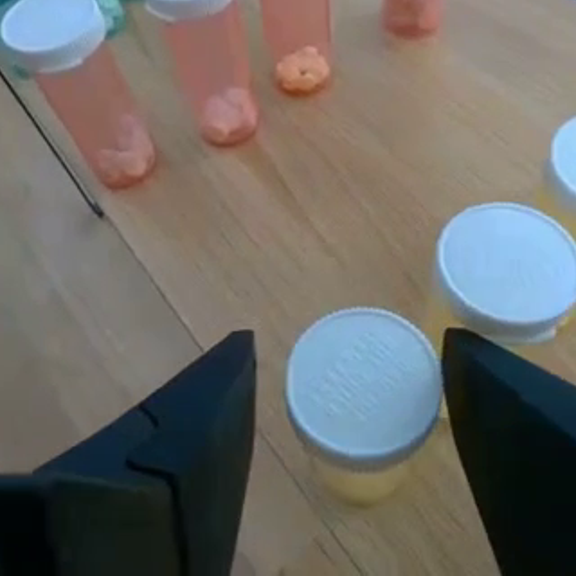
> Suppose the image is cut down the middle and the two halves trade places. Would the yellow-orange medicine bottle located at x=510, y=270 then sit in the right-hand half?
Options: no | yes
no
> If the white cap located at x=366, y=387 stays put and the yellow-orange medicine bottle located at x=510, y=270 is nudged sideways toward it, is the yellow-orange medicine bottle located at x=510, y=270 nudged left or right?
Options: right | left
left
